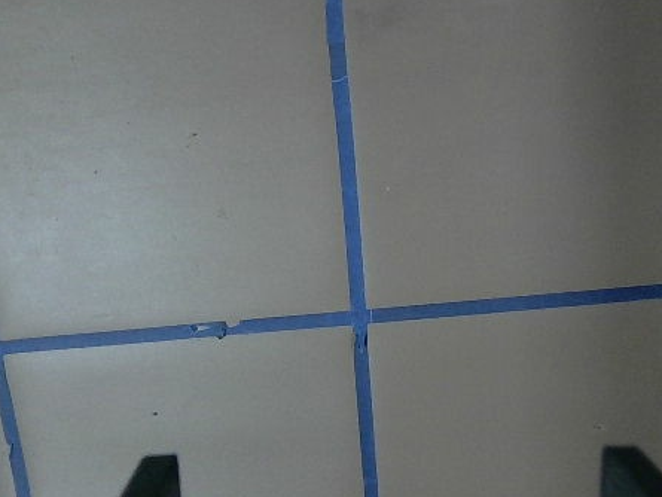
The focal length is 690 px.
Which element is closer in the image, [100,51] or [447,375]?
[100,51]

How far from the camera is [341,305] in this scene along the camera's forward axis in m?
0.463

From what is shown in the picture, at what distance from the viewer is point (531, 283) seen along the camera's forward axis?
45.9cm

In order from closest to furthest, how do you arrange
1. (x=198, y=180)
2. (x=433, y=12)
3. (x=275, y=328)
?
(x=433, y=12) < (x=198, y=180) < (x=275, y=328)

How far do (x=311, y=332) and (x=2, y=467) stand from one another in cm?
24.1

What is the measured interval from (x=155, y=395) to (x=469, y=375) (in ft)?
0.707

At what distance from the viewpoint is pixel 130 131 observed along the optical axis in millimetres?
430

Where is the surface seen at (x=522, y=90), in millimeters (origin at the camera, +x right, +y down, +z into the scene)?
(119, -98, 424)

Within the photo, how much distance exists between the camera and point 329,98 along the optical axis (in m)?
0.425

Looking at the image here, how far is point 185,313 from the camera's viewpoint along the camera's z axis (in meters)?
0.463

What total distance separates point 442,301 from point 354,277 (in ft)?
0.200

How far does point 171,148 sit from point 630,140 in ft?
0.947

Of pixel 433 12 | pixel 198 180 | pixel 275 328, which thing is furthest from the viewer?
pixel 275 328

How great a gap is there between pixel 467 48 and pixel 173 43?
179 mm

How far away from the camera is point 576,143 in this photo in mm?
433

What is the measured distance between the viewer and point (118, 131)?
430 millimetres

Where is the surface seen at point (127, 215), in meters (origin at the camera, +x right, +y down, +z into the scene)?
(-0.131, -0.022, 0.444)

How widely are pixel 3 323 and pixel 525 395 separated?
0.357 m

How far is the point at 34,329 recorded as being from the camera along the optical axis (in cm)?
46.5

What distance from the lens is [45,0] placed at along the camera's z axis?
40.8cm

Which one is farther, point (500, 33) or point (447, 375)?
point (447, 375)

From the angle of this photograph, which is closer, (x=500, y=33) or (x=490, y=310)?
(x=500, y=33)

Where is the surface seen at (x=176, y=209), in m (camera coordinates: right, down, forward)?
(-0.099, -0.025, 0.443)
